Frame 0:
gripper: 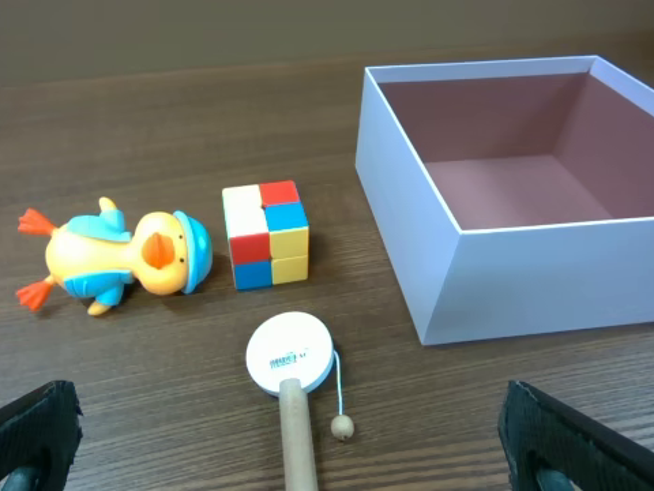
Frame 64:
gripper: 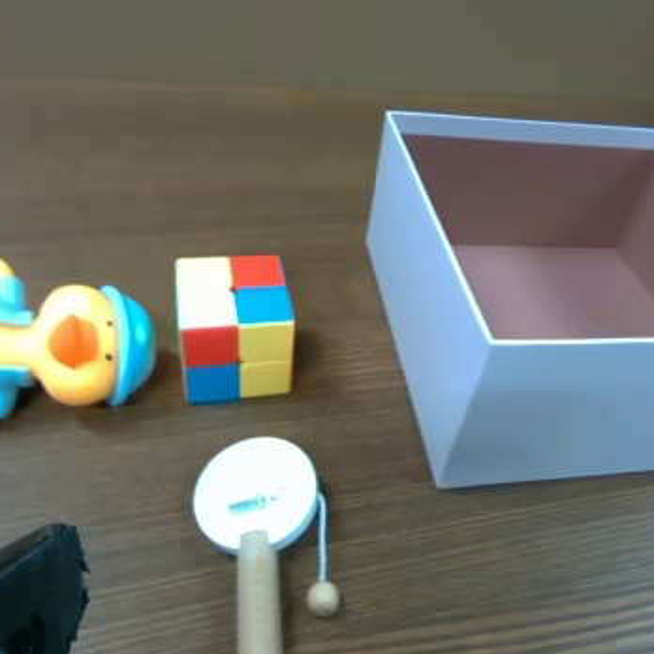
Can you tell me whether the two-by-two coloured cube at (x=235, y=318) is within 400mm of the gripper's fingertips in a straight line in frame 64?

Yes.

